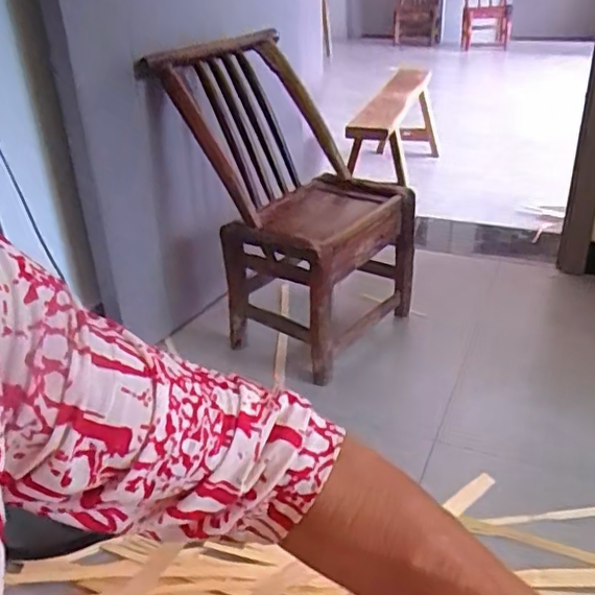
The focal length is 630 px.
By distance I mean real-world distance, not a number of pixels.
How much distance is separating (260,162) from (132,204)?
320 millimetres

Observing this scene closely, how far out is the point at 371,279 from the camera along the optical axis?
1.607m

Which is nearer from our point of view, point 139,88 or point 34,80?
point 34,80

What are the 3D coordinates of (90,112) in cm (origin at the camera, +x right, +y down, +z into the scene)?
(-46.5, -41.6, 141.9)

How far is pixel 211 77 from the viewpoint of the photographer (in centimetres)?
141.6

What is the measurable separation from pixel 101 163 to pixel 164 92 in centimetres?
28.4

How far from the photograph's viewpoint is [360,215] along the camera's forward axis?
4.803 ft

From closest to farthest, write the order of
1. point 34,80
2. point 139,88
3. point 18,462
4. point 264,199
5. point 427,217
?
point 18,462 < point 34,80 < point 139,88 < point 264,199 < point 427,217

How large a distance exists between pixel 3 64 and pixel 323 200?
0.735 metres

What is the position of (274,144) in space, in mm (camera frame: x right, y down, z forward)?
(-56, -364, 1506)

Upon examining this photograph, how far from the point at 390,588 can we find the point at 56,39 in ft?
3.655

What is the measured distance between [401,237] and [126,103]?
2.302ft

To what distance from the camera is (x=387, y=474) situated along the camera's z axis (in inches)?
13.33

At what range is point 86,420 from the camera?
0.903 feet

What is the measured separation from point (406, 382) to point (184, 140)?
74.2 centimetres

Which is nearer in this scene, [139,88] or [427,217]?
[139,88]

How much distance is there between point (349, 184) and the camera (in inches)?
60.39

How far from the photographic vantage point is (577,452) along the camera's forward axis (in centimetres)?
112.0

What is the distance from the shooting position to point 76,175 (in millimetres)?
1230

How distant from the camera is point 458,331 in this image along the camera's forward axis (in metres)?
1.546

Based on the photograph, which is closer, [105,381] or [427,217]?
[105,381]

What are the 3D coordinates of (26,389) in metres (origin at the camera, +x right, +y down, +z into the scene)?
(-0.111, 0.038, 0.260)

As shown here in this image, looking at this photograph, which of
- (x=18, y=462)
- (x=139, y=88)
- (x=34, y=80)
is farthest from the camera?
(x=139, y=88)
